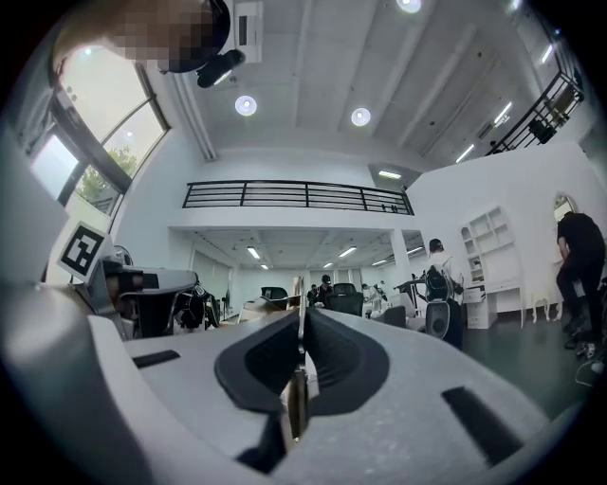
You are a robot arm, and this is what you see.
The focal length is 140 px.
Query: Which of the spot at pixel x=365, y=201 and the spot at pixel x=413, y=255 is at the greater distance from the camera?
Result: the spot at pixel x=413, y=255
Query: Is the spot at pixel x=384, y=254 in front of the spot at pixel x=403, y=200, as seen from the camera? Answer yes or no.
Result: no
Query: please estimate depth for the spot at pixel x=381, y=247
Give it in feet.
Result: roughly 16 ft
